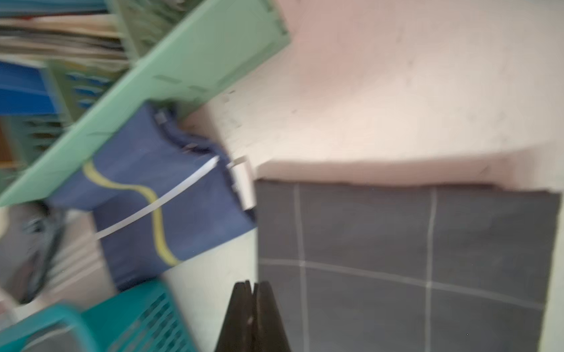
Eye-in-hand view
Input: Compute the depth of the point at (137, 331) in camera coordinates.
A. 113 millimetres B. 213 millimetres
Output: B.
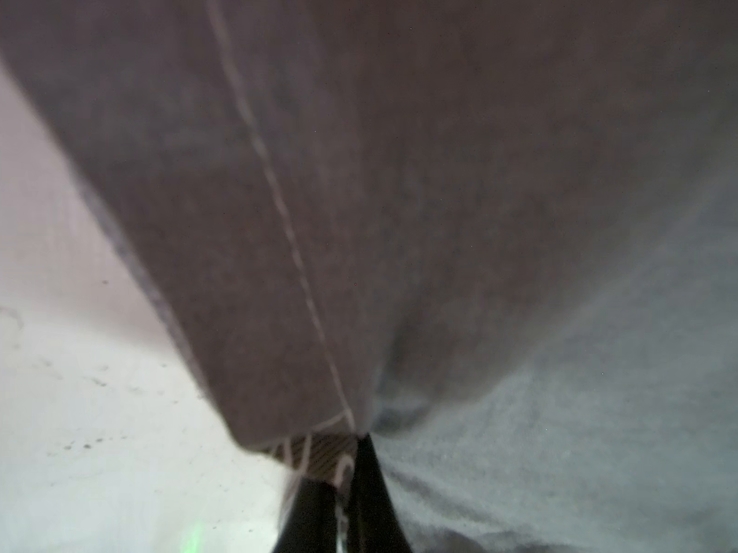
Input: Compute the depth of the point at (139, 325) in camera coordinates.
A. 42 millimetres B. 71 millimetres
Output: B.
